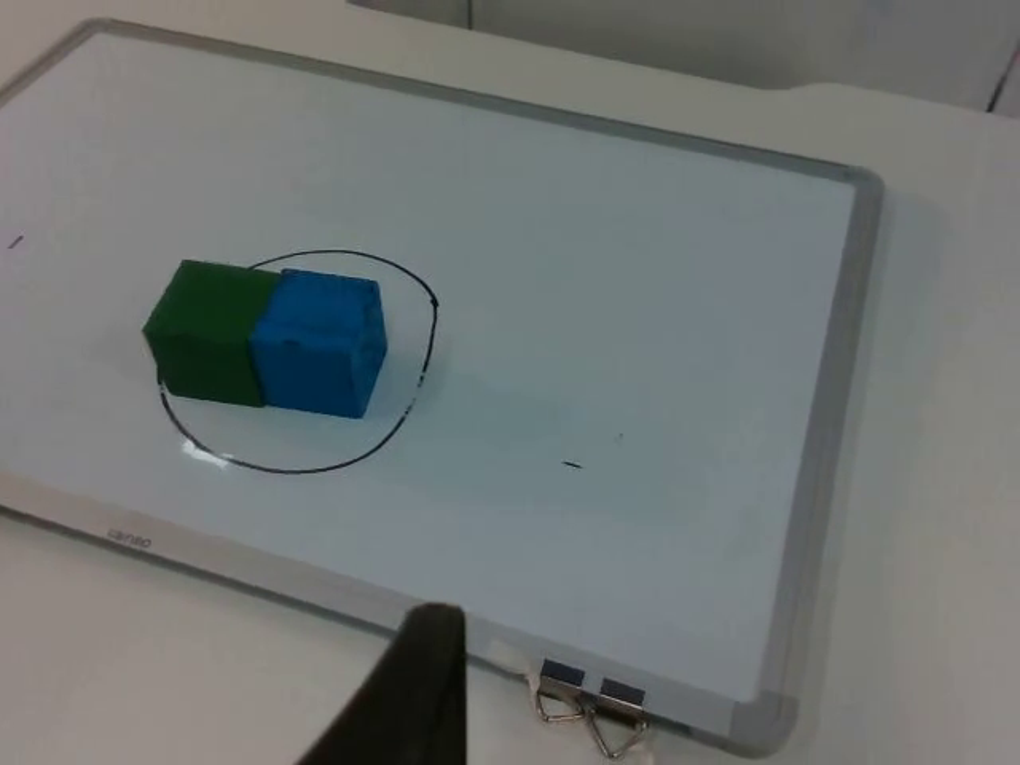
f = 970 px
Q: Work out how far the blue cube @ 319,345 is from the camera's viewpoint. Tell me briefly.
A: Depth: 17.8in.
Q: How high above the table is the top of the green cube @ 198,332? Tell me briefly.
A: It reaches 2.2in.
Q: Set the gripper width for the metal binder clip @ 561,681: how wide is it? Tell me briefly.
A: Just about 0.8in.
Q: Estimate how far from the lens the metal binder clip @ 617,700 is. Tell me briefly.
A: The camera is 15.5in from the metal binder clip @ 617,700.
